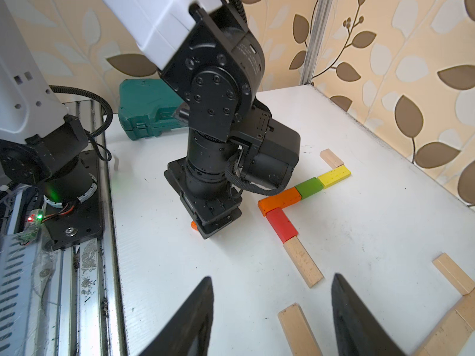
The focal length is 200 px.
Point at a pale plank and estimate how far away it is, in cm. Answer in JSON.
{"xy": [298, 330], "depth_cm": 26.9}
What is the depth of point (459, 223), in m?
0.451
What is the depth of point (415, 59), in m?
0.497
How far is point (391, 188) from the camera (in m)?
0.493
